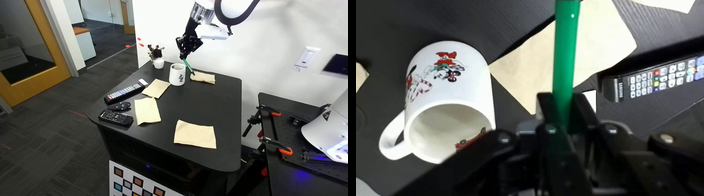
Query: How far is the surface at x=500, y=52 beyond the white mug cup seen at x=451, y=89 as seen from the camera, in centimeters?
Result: 8.9 centimeters
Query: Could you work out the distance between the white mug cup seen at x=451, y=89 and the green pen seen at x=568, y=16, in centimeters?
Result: 19.2 centimeters
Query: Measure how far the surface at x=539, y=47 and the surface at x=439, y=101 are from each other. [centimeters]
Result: 15.2 centimeters
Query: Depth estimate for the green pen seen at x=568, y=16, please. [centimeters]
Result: 14.2 centimeters
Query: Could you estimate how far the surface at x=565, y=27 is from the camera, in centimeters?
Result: 14.5 centimeters
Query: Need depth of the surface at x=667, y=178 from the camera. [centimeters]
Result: 9.8 centimeters
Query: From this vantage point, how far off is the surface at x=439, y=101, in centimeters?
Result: 30.0 centimeters
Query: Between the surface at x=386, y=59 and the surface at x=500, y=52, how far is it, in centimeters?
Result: 13.4 centimeters
